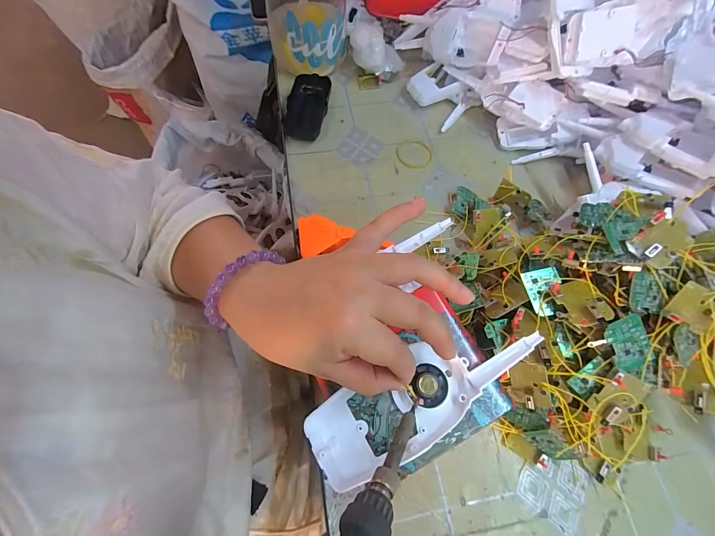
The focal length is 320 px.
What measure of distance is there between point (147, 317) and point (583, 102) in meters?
0.546

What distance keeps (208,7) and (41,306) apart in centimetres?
68.1

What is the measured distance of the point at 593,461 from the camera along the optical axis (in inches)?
11.45

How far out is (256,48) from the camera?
63.9 centimetres

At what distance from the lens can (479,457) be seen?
29.2 centimetres

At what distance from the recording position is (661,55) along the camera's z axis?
36.3 cm

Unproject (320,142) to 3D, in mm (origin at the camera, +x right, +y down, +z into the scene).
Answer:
(-51, -173, 439)

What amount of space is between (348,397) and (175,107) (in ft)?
2.840

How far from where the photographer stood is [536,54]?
0.391 metres

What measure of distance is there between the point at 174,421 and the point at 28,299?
4.97 inches

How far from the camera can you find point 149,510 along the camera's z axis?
0.201 meters

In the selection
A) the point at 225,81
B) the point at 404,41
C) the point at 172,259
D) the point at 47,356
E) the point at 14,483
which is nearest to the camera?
the point at 14,483

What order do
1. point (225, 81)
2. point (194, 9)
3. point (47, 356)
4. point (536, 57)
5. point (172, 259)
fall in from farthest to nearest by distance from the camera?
point (225, 81), point (194, 9), point (536, 57), point (172, 259), point (47, 356)

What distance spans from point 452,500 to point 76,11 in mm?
1211

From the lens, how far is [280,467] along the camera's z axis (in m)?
0.346

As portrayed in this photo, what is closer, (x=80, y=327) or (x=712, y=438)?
(x=80, y=327)

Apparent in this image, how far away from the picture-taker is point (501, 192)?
1.283 feet

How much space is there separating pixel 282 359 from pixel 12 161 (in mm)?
191

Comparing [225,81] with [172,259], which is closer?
[172,259]

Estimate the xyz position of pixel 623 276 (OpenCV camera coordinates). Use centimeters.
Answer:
(22.5, 0.7, 27.1)

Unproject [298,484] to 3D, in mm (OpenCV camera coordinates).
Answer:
(-68, 252, 373)

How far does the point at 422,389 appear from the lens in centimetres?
21.1
